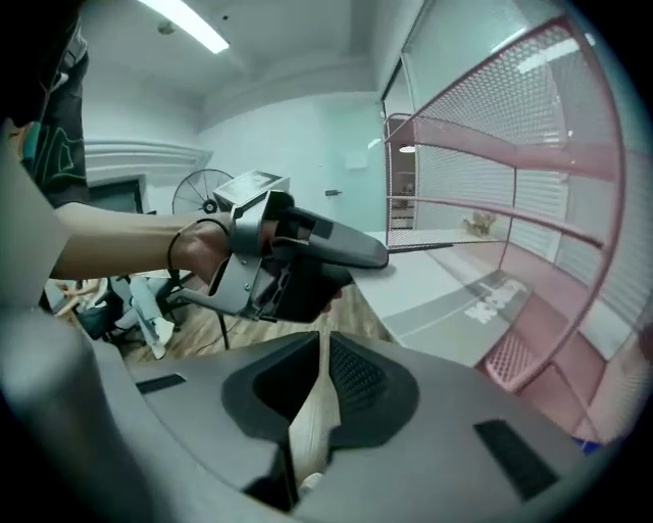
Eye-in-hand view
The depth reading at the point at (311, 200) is 2.05m.
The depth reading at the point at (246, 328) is 1.19m.
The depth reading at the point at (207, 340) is 1.01m.
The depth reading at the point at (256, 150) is 1.85m.
